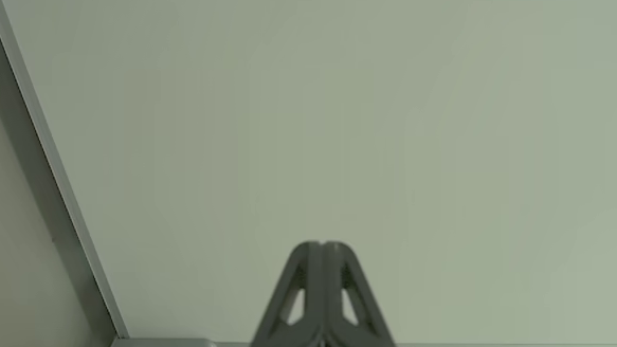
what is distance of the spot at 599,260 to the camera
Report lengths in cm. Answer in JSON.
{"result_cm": 72.3}
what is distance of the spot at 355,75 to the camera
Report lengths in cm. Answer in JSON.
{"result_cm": 63.9}
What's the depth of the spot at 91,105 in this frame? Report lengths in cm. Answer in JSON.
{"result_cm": 69.1}
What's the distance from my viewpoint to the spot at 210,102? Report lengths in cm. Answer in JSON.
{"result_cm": 67.5}
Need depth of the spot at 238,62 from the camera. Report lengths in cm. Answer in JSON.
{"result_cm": 64.6}
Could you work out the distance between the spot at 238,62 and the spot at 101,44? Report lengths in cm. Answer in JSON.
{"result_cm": 17.1}
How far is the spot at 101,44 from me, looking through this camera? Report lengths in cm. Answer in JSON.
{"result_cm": 65.0}
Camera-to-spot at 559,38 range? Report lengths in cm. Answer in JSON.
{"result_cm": 58.1}
